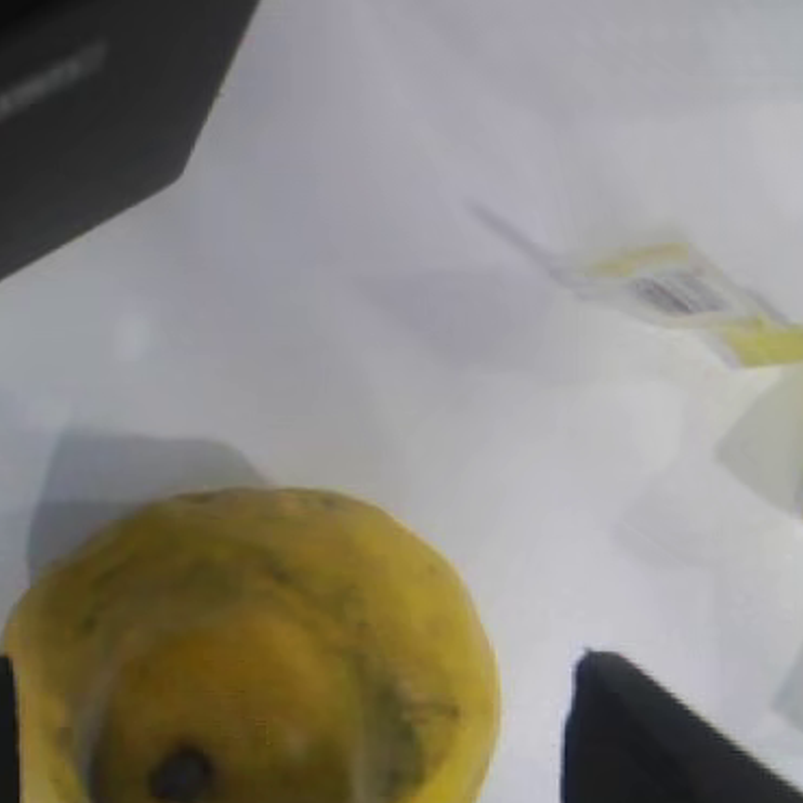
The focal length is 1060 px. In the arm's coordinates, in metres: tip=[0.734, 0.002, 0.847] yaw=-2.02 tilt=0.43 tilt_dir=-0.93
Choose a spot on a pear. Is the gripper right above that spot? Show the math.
Pear: pixel (262, 723)
Going straight down, the gripper lands at: (294, 728)
Error right in the image ~ -0.005 m
Error up in the image ~ 0.003 m
Image right, in the arm's axes = (cos(yaw), sin(yaw)) = (cos(-2.02), sin(-2.02)) = (-0.434, -0.901)
Image up, in the arm's axes = (-sin(yaw), cos(yaw)) = (0.901, -0.434)
Move = error right * image right + error up * image up = -0.005 * (-0.434, -0.901) + 0.003 * (0.901, -0.434) = (0.005, 0.003) m
Goal = tip + move = (0.734, 0.002) + (0.005, 0.003) = (0.739, 0.005) m
Length of the move = sqrt(0.005**2 + 0.003**2) = 0.006 m
Lined up (within 0.02 m)? 0.006 < 0.02, so yes
